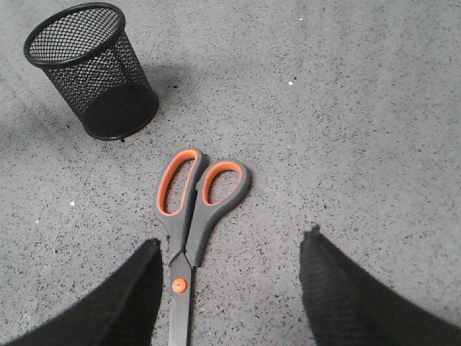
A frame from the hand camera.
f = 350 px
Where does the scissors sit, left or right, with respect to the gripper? left
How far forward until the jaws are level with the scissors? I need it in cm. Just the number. 14.2
